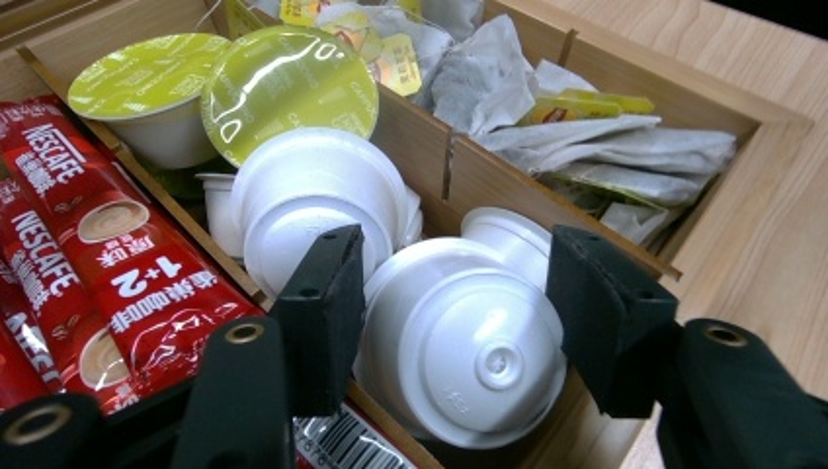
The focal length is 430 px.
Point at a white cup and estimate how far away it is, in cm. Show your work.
Location: (461, 362)
Edges: (373, 276), (541, 416)
Size in pixels = sqrt((541 - 373)^2 + (416 - 276)^2) = 219 px
Physical size: about 4.4 cm
Depth = focal length * physical size / size in pixels = 430 * 4.4 / 219 = 8.6 cm
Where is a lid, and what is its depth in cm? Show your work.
Location: (291, 81)
Edges: (202, 108), (366, 70)
Size in pixels = sqrt((366 - 202)^2 + (108 - 70)^2) = 168 px
Physical size: about 5.1 cm
Depth = focal length * physical size / size in pixels = 430 * 5.1 / 168 = 13.1 cm
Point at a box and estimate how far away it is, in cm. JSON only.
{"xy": [461, 180], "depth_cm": 13.9}
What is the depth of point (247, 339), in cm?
6.1
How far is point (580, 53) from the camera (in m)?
0.155
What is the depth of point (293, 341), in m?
0.066
